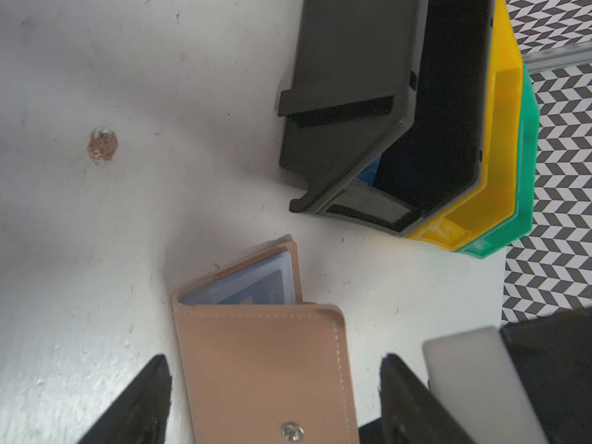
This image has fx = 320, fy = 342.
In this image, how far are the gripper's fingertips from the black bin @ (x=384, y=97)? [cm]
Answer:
Approx. 11.1 cm.
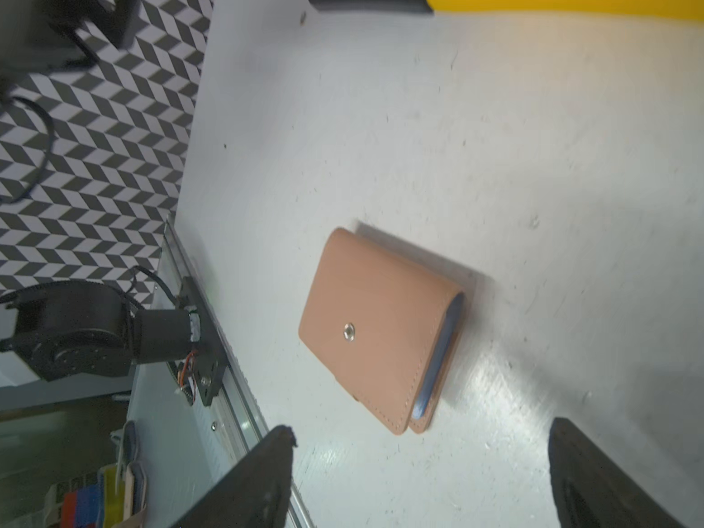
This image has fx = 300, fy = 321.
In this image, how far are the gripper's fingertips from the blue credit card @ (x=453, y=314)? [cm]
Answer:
Approx. 6.5 cm.
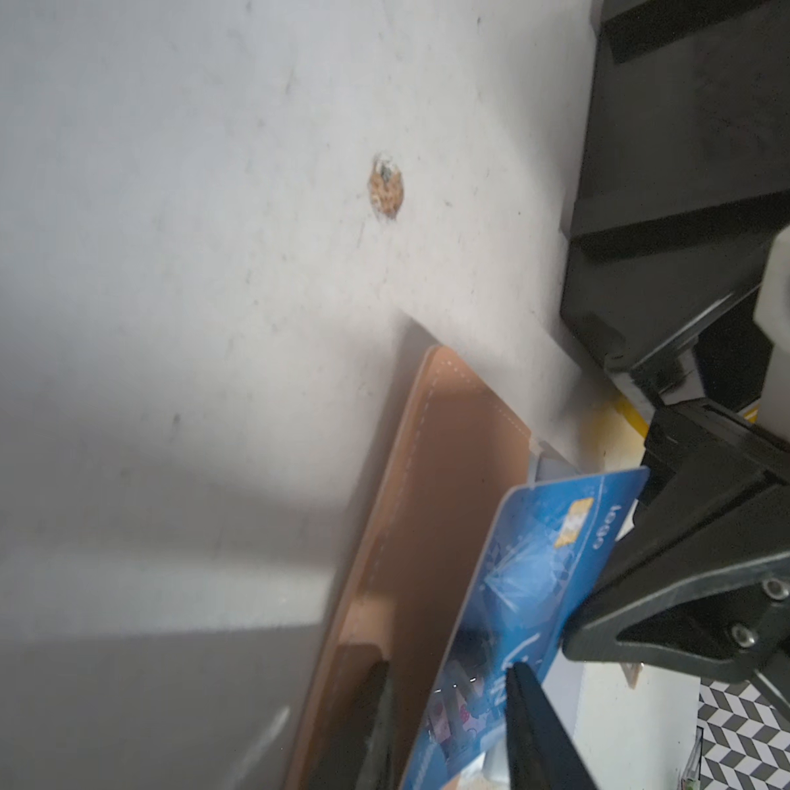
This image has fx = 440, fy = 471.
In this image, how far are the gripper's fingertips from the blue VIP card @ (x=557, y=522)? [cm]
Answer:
Approx. 4.3 cm.
